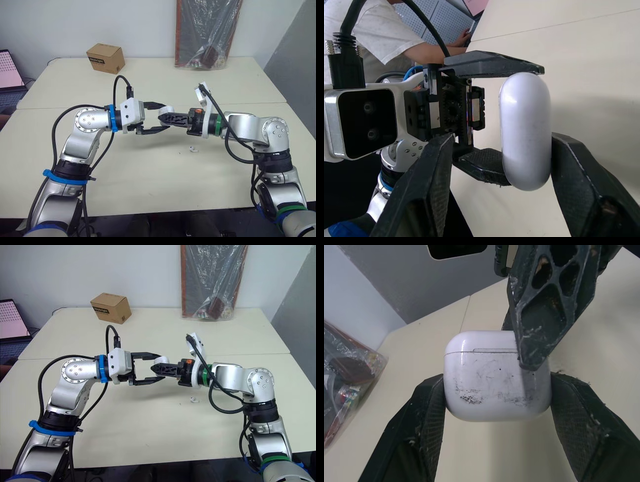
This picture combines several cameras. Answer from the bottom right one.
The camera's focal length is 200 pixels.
Query: Say the depth of the earbud case at [496, 376]. (in millimetres) No need to be exact. Use a full sentence.
Result: From the look of it, the earbud case at [496, 376] is 83 mm from the camera.
Query: Teleop here, how wide is the earbud case at [496, 376] so I can set the jaws in millimetres? No need to be exact. Tell me briefly.
Result: Width-wise, the earbud case at [496, 376] comes in at 48 mm.
